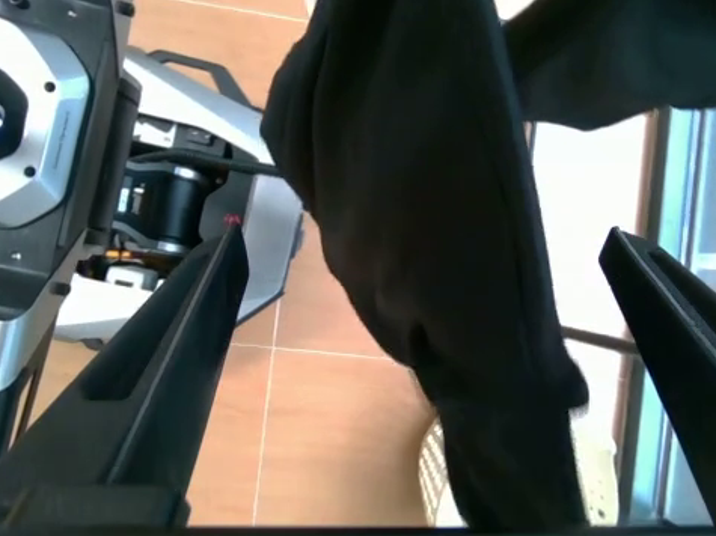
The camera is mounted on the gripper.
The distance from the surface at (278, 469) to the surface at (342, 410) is 0.2 m.
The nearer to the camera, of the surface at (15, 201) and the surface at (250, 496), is the surface at (15, 201).
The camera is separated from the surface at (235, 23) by 1.2 m.
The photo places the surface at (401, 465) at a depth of 1.2 m.
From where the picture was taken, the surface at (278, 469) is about 1.2 m away.
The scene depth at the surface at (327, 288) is 1.2 m.
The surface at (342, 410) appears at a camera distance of 1.2 m.
